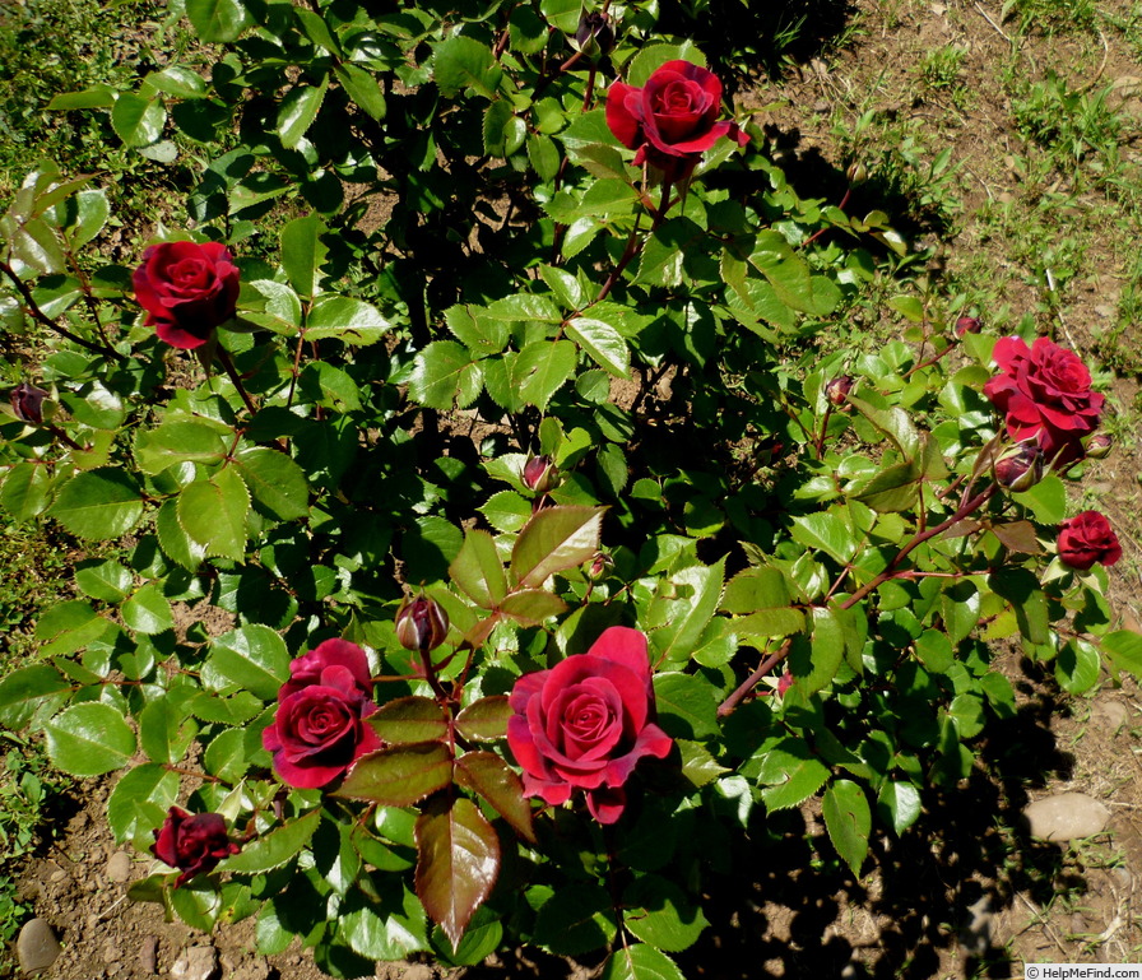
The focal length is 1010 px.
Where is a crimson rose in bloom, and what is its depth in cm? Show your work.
Position in the image: (586, 723)
Opposite edges: (553, 804), (630, 631)
Span in pixels = sqrt((630 - 553)^2 + (804 - 631)^2) = 189 px
Real span ≈ 8.5 cm
Distance from the camera = focal length * real span / span in pixels = 1010 * 8.5 / 189 = 45.4 cm
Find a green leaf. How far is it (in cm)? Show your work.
Position in the image: (455, 863)
Opposite edges: (454, 948), (455, 799)
Span in pixels = sqrt((455 - 454)^2 + (948 - 799)^2) = 149 px
Real span ≈ 7.0 cm
Distance from the camera = focal length * real span / span in pixels = 1010 * 7.0 / 149 = 47.4 cm
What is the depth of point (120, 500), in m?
0.612
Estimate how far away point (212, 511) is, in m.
0.548
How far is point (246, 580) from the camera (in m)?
0.703
